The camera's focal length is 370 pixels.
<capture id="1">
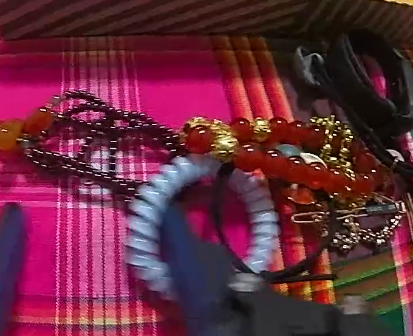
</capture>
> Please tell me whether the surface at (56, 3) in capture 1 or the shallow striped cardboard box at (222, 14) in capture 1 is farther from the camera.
The shallow striped cardboard box at (222, 14) in capture 1 is the more distant one.
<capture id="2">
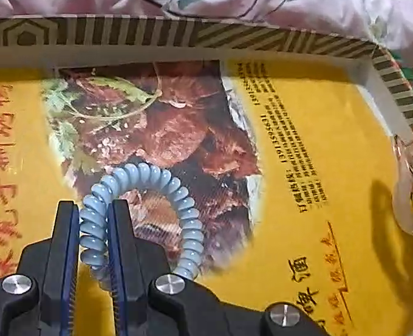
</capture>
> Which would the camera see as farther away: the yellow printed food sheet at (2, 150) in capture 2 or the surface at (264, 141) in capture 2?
It's the surface at (264, 141) in capture 2.
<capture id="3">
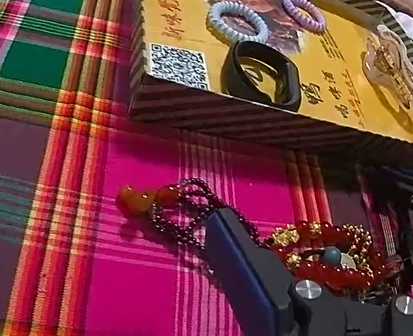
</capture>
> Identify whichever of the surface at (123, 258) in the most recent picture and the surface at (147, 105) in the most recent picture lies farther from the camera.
The more distant is the surface at (147, 105) in the most recent picture.
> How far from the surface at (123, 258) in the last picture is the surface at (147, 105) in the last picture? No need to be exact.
approx 79 mm
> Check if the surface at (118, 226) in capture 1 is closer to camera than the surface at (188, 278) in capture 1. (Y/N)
N
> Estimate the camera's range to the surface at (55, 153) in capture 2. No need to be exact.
Close to 170 mm.
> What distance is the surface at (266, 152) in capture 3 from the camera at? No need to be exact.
It's 231 mm away.
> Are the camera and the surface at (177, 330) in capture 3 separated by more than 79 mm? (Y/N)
Y
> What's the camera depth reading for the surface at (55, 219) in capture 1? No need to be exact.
The camera is 121 mm from the surface at (55, 219) in capture 1.
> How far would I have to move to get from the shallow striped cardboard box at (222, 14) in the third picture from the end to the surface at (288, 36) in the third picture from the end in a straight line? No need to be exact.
Around 46 mm, point to point.
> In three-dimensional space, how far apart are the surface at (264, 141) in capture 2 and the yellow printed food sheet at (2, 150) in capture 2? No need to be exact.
roughly 147 mm
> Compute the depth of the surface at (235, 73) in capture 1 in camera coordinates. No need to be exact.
That's 169 mm.
